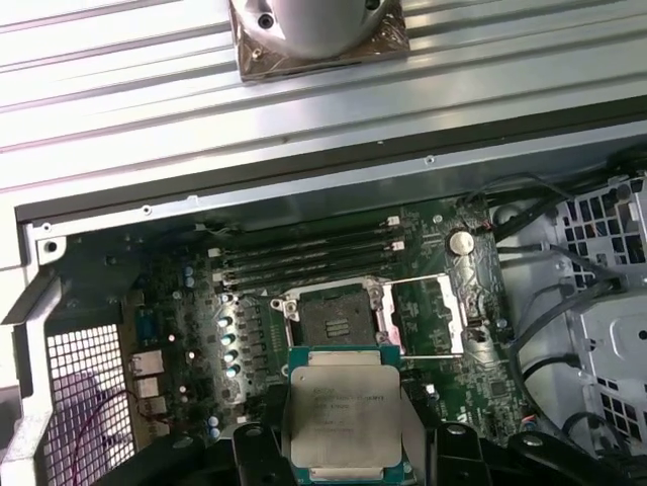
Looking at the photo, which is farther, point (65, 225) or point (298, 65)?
point (298, 65)

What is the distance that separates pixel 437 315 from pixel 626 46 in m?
0.303

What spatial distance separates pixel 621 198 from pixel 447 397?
0.636 feet

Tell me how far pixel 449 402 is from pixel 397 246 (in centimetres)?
13.5

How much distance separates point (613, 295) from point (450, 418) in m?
0.153

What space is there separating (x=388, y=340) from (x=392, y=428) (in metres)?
0.174

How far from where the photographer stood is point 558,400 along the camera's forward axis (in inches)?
13.29

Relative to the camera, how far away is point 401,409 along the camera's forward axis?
0.502 feet

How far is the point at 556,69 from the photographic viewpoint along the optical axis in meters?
0.366

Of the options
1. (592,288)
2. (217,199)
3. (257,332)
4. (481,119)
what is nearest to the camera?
(217,199)

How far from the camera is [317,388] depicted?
155 mm

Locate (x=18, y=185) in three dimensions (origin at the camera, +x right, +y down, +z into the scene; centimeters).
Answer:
(-28.1, -5.7, 36.9)

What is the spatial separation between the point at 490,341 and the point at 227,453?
27.7 cm

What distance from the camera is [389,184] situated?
256 millimetres

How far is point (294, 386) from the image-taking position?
0.156m

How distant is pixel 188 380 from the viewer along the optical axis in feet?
1.085

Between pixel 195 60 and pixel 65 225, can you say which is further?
pixel 195 60

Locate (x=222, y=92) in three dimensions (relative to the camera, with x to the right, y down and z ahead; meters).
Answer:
(-0.092, -0.146, 0.376)

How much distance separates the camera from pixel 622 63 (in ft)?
1.187

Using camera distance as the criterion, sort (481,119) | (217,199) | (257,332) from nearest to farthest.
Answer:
(217,199)
(257,332)
(481,119)

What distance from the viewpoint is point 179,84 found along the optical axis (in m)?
0.377

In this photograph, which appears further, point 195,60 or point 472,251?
point 195,60

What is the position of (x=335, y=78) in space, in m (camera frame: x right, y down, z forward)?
(0.013, -0.158, 0.375)
